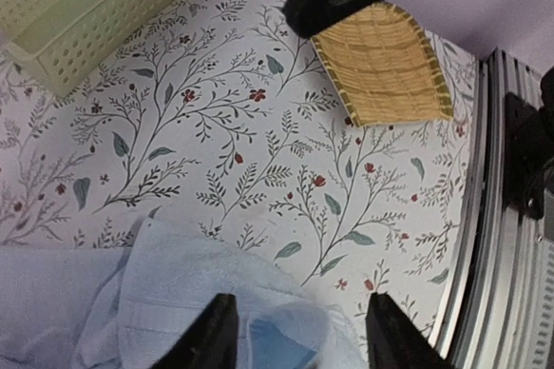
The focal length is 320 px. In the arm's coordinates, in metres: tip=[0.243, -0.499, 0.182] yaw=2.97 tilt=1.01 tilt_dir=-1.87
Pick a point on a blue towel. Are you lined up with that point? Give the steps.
Blue towel: at (85, 313)
Going straight down, the gripper lands at: (263, 317)
Error right in the image: about -0.153 m
Error up in the image: about -0.017 m
Image right, in the arm's axes = (cos(yaw), sin(yaw)) = (cos(2.97), sin(2.97)) = (-0.985, 0.171)
Image up, in the arm's axes = (-sin(yaw), cos(yaw)) = (-0.171, -0.985)
Move = error right * image right + error up * image up = -0.153 * (-0.985, 0.171) + (-0.017) * (-0.171, -0.985) = (0.154, -0.009) m
Target = tip + move = (0.243, -0.499) + (0.154, -0.009) = (0.397, -0.508) m
Length of the move = sqrt(0.154^2 + (-0.009)^2) = 0.154 m
Lined up (within 0.02 m)? 0.154 >= 0.02, so no
